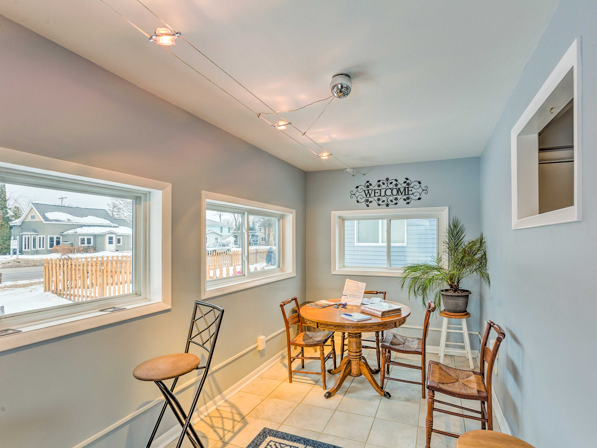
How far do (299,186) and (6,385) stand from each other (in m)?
3.73

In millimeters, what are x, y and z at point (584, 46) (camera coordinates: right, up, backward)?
(1044, 647, -1104)

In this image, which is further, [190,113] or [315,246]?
[315,246]

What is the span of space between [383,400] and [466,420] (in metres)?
0.70

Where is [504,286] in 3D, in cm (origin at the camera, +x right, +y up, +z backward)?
(164, -50, -244)

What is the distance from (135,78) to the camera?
213cm

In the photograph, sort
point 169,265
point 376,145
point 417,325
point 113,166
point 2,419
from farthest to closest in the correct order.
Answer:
point 417,325, point 376,145, point 169,265, point 113,166, point 2,419

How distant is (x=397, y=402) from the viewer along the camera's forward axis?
9.41 feet

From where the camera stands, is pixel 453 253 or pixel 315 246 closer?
pixel 453 253

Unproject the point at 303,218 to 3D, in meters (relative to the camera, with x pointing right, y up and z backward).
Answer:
(0.08, 0.08, -4.90)

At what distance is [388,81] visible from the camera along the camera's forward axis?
209cm

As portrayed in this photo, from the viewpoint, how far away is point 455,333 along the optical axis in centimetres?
405

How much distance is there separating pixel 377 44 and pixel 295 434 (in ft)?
8.94

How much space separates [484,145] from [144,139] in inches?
135

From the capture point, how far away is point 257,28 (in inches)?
63.2

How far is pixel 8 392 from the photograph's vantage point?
1.58 meters

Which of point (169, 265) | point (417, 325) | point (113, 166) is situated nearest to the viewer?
point (113, 166)

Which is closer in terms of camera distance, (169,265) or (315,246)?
(169,265)

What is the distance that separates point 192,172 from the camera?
270 cm

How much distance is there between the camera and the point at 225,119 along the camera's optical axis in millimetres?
2807

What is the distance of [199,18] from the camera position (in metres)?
1.53

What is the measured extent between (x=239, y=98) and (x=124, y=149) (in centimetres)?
87

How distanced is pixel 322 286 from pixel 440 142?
2.61m
